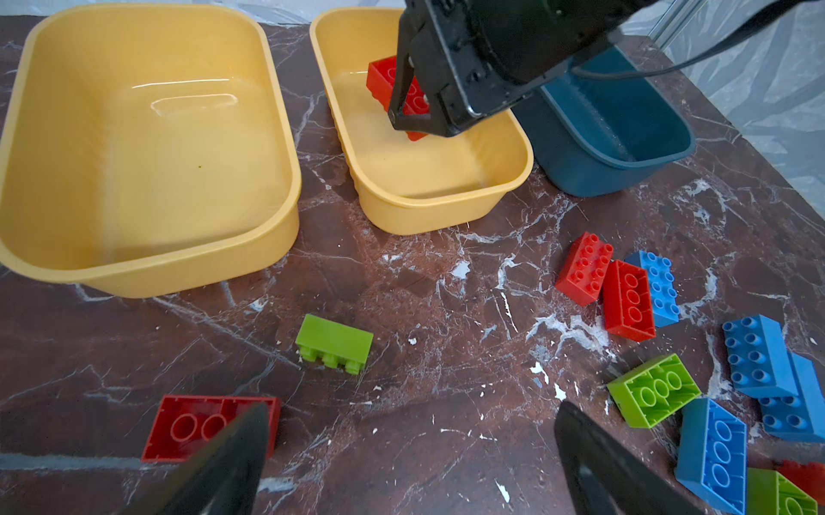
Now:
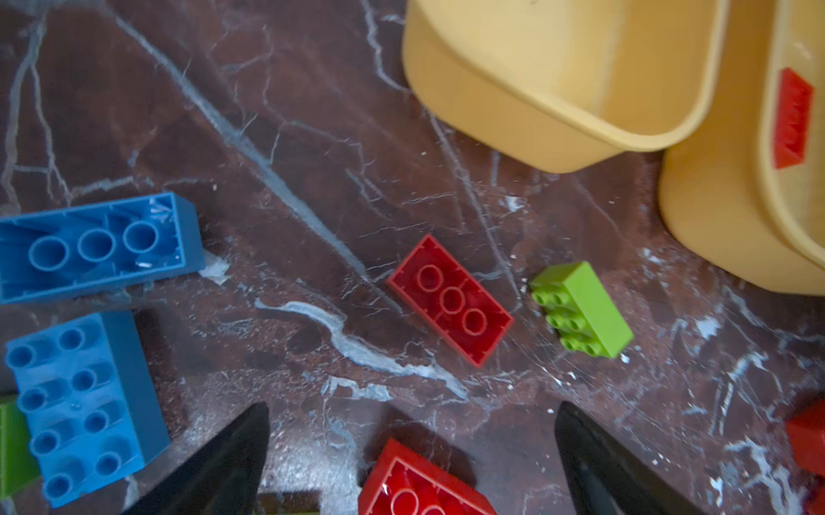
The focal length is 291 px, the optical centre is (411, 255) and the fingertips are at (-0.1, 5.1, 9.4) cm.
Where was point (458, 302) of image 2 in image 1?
[222, 424]
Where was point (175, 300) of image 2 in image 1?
out of view
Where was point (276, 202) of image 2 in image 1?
[19, 476]
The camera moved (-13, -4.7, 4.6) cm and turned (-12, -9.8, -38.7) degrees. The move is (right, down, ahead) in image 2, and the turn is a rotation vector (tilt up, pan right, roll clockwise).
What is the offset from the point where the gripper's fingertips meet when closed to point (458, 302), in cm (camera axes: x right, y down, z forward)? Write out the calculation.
Same point in image 1: (222, 424)
Lens distortion: small
Without the rotation = (222, 424) rotated by (12, 9.8, 38.7) degrees = (255, 228)
Shift in x = 255 - 458 = -203 px
Pixels from centre = 255 - 411 = -156 px
Depth = (focal length · move right - pixels from centre · move ahead) / shift = (291 · (-13) - (-156) · 4.6) / (-203) = (-3783 - (-717.6)) / (-203) = -3065.4 / (-203) = 15.1 cm
Right of the camera ≈ 2.5 cm
Down from the camera ≈ 2.3 cm
From the fingertips = (right, down, depth) - fingertips = (2.5, 2.3, 15.1) - (-0.1, 5.1, 9.4) = (2.6, -2.8, 5.7) cm
Between the fingers? no
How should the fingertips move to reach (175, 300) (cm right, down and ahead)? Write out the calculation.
Same point in image 1: out of view, so can't triangulate
Depth by eye ≈ 14.5 cm
Right of the camera = (x - centre x) · depth / focal length = (175 - 411) · 14.5 / 291 = -11.8 cm
Down from the camera = (y - centre y) · depth / focal length = (300 - 255) · 14.5 / 291 = 2.2 cm
From the fingertips = (right, down, depth) - fingertips = (-11.8, 2.2, 14.5) - (-0.1, 5.1, 9.4) = (-11.7, -2.9, 5.1) cm
Between the fingers? no
